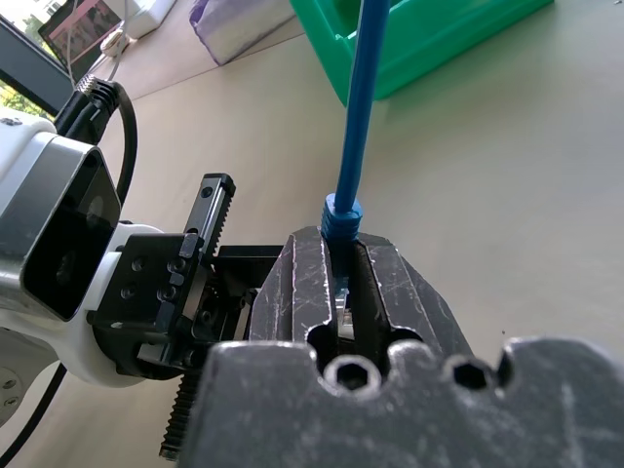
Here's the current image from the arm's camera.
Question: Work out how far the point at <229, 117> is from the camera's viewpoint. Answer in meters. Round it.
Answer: 0.30m.

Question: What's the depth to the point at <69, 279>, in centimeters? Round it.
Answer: 10cm.

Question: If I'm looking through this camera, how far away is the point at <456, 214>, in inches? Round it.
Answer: 6in.

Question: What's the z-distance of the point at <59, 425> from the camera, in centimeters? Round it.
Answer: 22cm.

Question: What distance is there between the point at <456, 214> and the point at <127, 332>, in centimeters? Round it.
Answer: 12cm.

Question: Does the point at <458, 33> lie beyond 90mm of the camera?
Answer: Yes.

